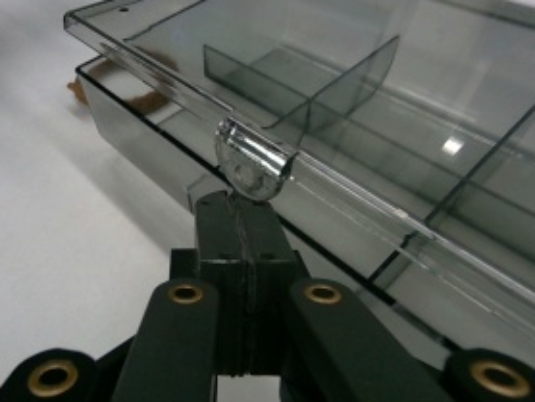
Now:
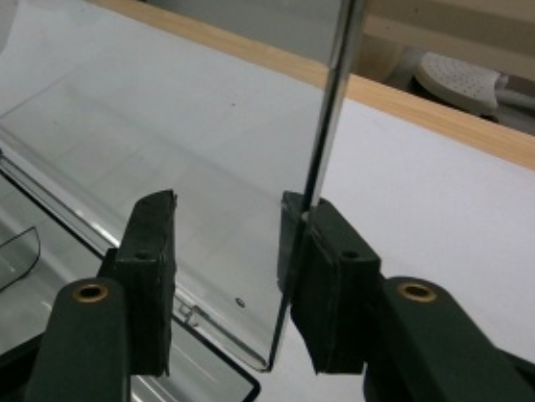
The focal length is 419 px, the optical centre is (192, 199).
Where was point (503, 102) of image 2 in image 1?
out of view
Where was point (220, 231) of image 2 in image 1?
out of view
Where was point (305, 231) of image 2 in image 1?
on the gripper
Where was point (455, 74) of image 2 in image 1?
out of view
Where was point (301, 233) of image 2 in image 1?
on the gripper
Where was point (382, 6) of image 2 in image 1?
out of view
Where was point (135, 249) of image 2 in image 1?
on the gripper
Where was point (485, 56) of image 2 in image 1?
out of view
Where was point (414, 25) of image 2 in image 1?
out of view
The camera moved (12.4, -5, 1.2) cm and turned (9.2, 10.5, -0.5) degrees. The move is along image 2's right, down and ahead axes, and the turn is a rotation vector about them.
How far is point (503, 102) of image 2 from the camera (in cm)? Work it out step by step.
Same point in image 1: out of view, so can't triangulate
Depth: about 156.9 cm
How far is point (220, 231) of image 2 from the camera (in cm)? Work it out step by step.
Same point in image 1: out of view, so can't triangulate
Depth: about 9.6 cm
